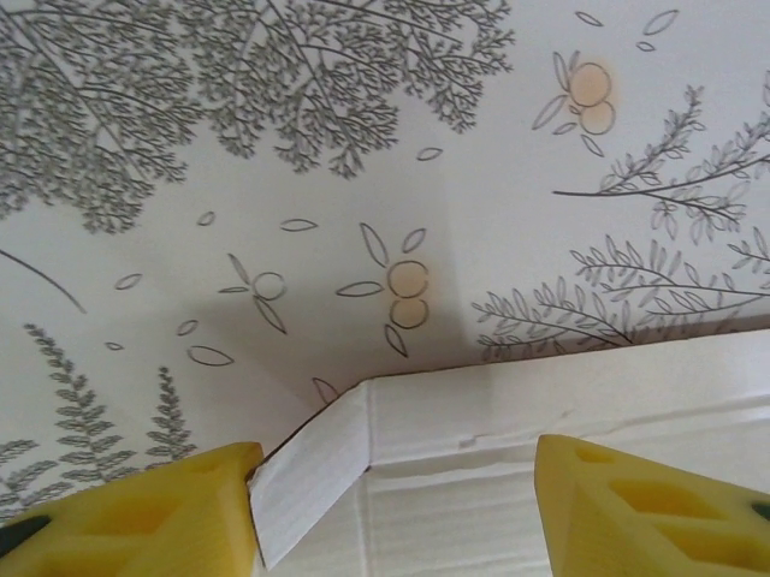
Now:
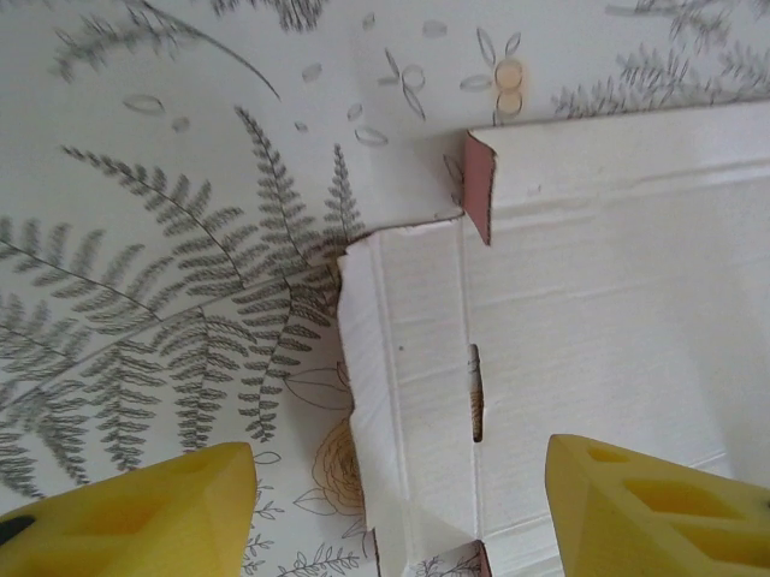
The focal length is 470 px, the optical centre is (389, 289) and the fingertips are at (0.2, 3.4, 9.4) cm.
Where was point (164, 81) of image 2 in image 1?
out of view
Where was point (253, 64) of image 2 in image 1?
[48, 273]
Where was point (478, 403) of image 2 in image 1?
out of view
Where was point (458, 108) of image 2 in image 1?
[335, 322]
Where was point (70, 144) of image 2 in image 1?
out of view
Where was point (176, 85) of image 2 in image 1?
out of view
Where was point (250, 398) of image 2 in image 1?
out of view
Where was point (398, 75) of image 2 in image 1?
[248, 283]
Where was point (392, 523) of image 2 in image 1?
out of view
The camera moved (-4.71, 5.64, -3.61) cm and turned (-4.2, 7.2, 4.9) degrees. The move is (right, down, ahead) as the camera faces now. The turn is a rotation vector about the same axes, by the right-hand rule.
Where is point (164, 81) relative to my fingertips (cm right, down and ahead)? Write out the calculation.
In image 1: out of view, so can't triangulate
Depth ≈ 11.8 cm
Right of the camera = (x - centre x) · depth / focal length = (164 - 389) · 11.8 / 470 = -5.6 cm
Down from the camera = (y - centre y) · depth / focal length = (81 - 289) · 11.8 / 470 = -5.2 cm
Offset = (right, down, depth) - fingertips = (-5.6, -5.2, 11.8) - (0.2, 3.4, 9.4) = (-5.8, -8.6, 2.4) cm
If I closed now, would that point be between the fingertips? no
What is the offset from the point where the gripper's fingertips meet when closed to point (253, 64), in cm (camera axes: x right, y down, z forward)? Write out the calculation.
In image 1: (48, 273)
Lens distortion: small
Without the rotation = (48, 273) rotated by (4.2, -7.2, -4.9) degrees = (-55, 270)
Disparity in x = -55 - 253 = -308 px
Pixels from centre = -55 - 389 = -444 px
Depth = (focal length · move right - pixels from centre · move ahead) / disparity = (470 · (-4.71) - (-444) · (-3.61)) / (-308) = (-2213.7 - 1602.84) / (-308) = -3816.54 / (-308) = 12.4 cm
Right of the camera = (x - centre x) · depth / focal length = (253 - 389) · 12.4 / 470 = -3.6 cm
Down from the camera = (y - centre y) · depth / focal length = (64 - 289) · 12.4 / 470 = -5.9 cm
Offset = (right, down, depth) - fingertips = (-3.6, -5.9, 12.4) - (0.2, 3.4, 9.4) = (-3.8, -9.3, 3.0) cm
If I closed now, would that point be between the fingertips? no
